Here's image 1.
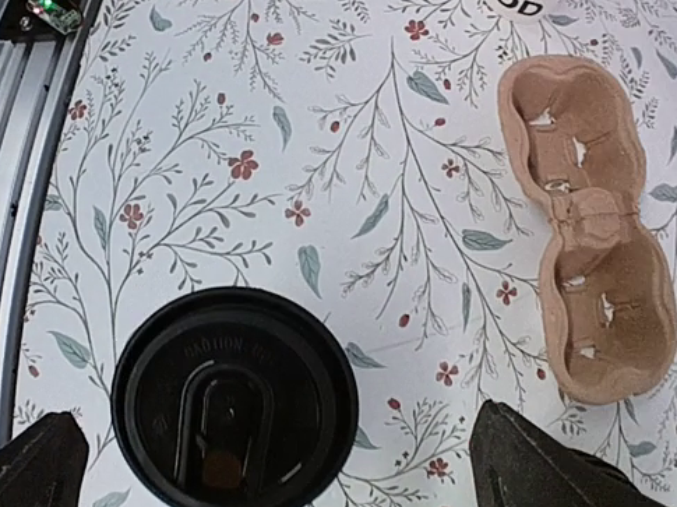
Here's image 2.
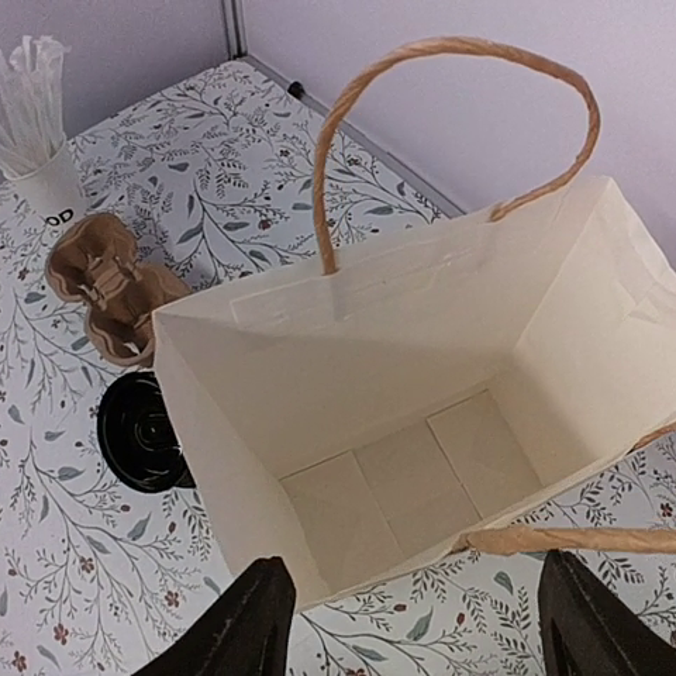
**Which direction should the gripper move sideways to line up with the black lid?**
Left

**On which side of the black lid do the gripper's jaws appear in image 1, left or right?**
Right

